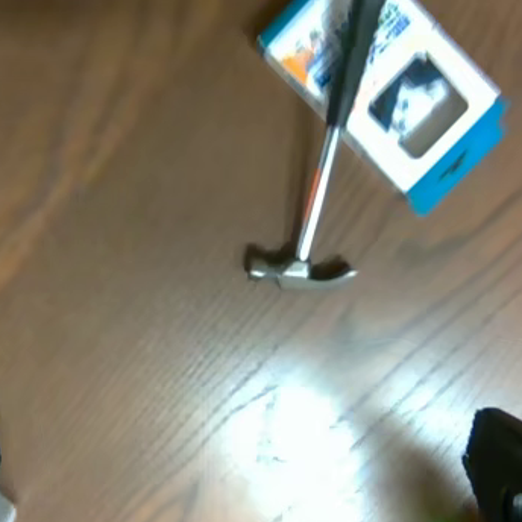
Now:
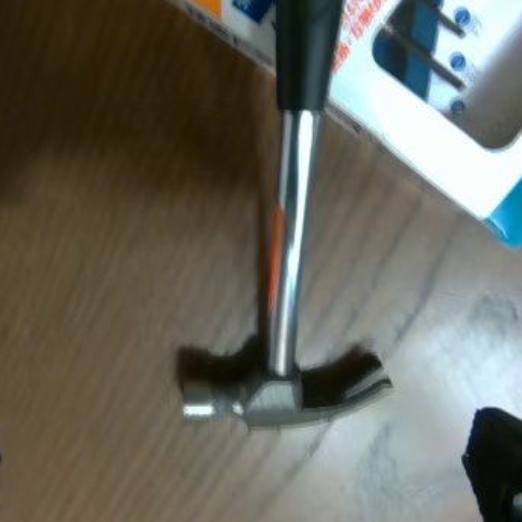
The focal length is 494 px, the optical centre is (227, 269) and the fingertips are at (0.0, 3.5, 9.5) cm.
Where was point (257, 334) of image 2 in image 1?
[290, 241]
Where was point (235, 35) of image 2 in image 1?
[307, 90]
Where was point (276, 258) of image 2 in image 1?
[311, 197]
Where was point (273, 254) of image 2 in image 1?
[309, 195]
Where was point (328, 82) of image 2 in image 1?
[348, 117]
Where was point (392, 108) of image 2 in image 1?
[371, 136]
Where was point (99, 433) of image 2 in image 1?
[195, 286]
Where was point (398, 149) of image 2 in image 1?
[372, 155]
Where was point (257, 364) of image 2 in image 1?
[289, 255]
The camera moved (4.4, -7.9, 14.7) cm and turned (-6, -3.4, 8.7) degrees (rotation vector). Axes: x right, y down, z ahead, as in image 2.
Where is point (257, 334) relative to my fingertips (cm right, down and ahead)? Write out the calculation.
Same point in image 1: (290, 241)
Lens distortion: small
Without the rotation = (290, 241) rotated by (6, 3.4, -8.7) degrees = (312, 177)
Parallax in y = 177 − 334 = -157 px
Pixels from centre = 177 − 269 = -92 px
Depth = (focal length × move down − pixels from centre × move ahead) / parallax = (494 × (-7.9) − (-92) × 14.7) / (-157) = (-3902.6 − (-1352.4)) / (-157) = -2550.2 / (-157) = 16.2 cm
Right of the camera = (x − centre x) × depth / focal length = (257 − 227) × 16.2 / 494 = 1.0 cm
Down from the camera = (y − centre y) × depth / focal length = (334 − 269) × 16.2 / 494 = 2.1 cm
From the fingertips = (right, down, depth) − fingertips = (1.0, 2.1, 16.2) − (0.0, 3.5, 9.5) = (1.0, -1.4, 6.7) cm
Would the fingertips close on that exact spot? no
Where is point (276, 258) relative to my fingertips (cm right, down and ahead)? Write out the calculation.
Same point in image 1: (311, 197)
Lens distortion: small
Without the rotation = (311, 197) rotated by (6, 3.4, -8.7) degrees = (327, 127)
Parallax in y = 127 − 258 = -131 px
Pixels from centre = 127 − 269 = -142 px
Depth = (focal length × move down − pixels from centre × move ahead) / parallax = (494 × (-7.9) − (-142) × 14.7) / (-131) = (-3902.6 − (-2087.4)) / (-131) = -1815.2 / (-131) = 13.9 cm
Right of the camera = (x − centre x) × depth / focal length = (276 − 227) × 13.9 / 494 = 1.4 cm
Down from the camera = (y − centre y) × depth / focal length = (258 − 269) × 13.9 / 494 = -0.3 cm
From the fingertips = (right, down, depth) − fingertips = (1.4, -0.3, 13.9) − (0.0, 3.5, 9.5) = (1.4, -3.8, 4.4) cm
Would the fingertips close on that exact spot? no
